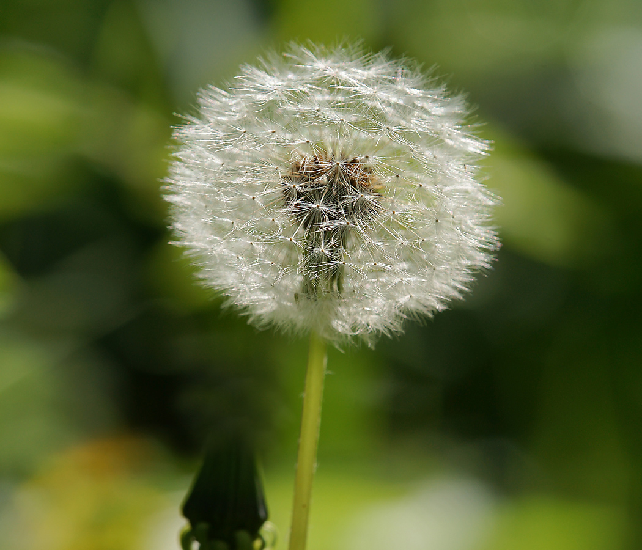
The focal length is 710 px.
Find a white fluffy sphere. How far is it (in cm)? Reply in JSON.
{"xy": [332, 194], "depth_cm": 9.1}
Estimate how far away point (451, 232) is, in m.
0.095
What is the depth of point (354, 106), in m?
0.096
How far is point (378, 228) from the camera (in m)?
0.093
